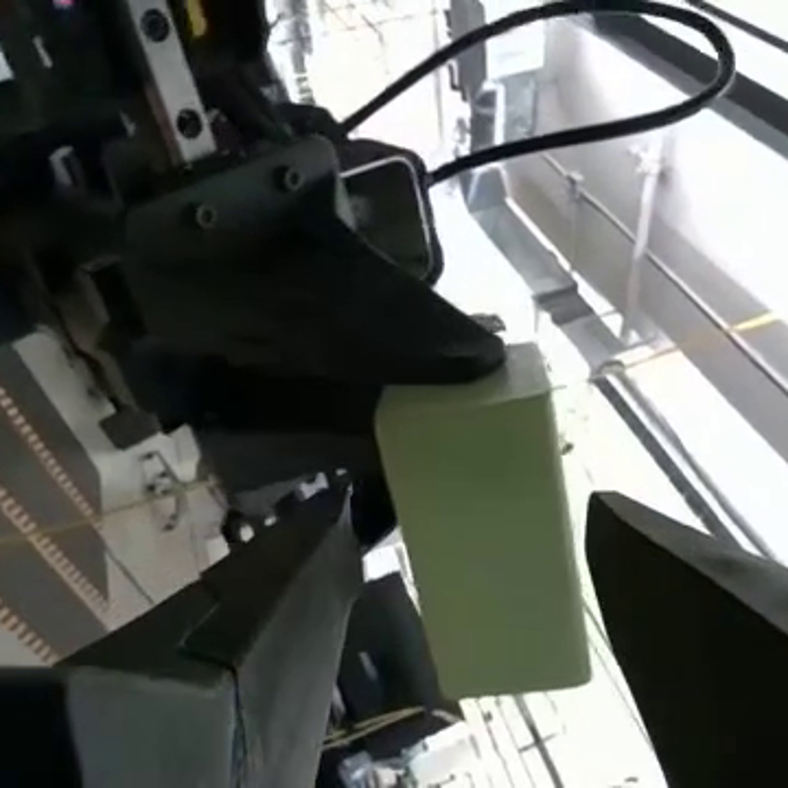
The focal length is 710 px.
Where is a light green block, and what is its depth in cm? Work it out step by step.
Location: (469, 436)
Endpoints: (403, 537), (565, 513)
Size in the image = √((565 - 403)² + (537 - 513)²) = 164 px
Physical size ≈ 2.8 cm
Distance = focal length · physical size / size in the image = 710 · 2.8 / 164 = 12.1 cm
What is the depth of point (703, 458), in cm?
349.4
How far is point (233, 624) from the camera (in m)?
0.064
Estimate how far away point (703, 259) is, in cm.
330.0
